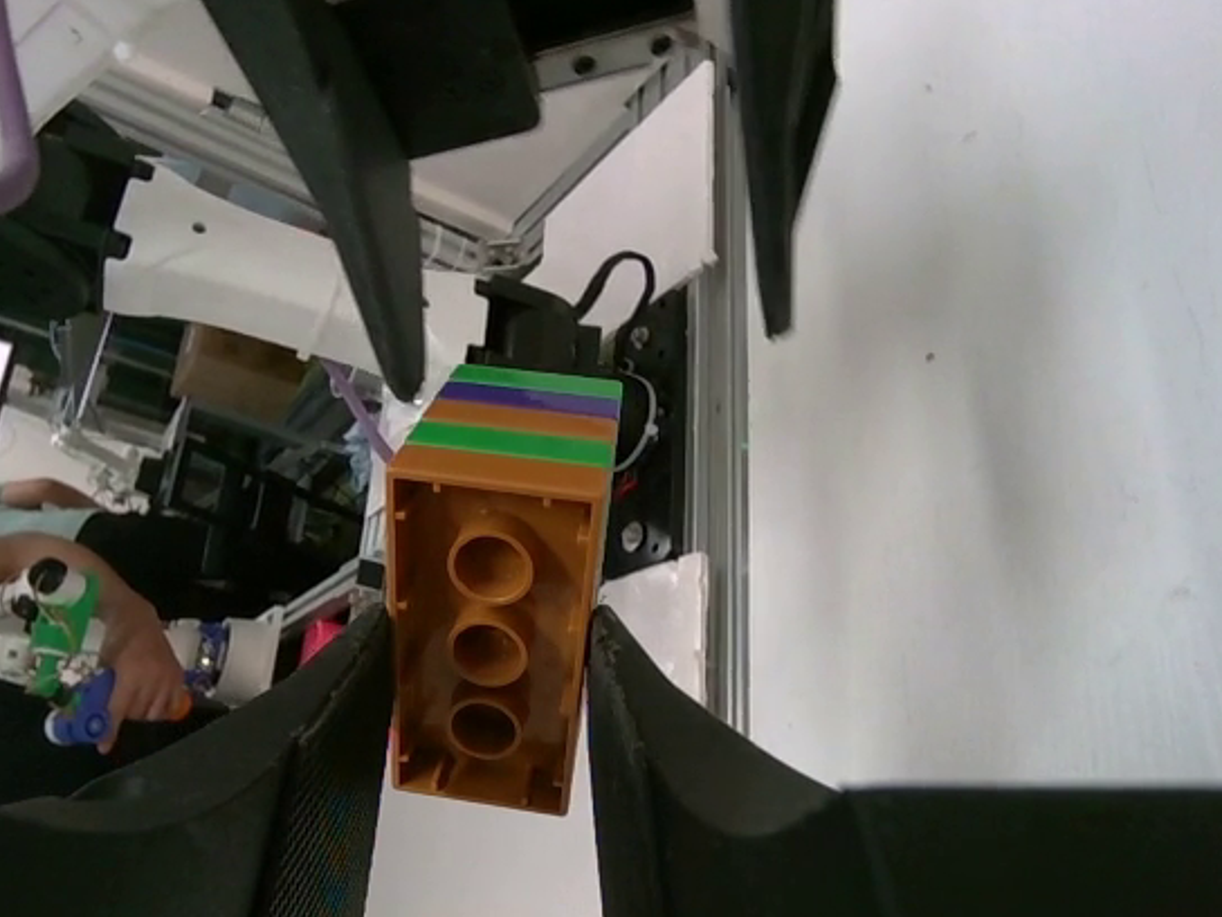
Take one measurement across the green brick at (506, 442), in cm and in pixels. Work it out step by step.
True size: about 3.1 cm
Opposite edges: (412, 431), (611, 456)
Size in the image = sqrt((611 - 412)^2 + (456 - 431)^2) = 201 px
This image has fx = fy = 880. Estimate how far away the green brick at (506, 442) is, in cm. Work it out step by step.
Depth = focal length * true size / size in the image = 880 * 3.1 / 201 = 13.6 cm
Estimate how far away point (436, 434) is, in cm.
13.8
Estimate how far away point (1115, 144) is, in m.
0.364
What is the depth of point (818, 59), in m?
0.186
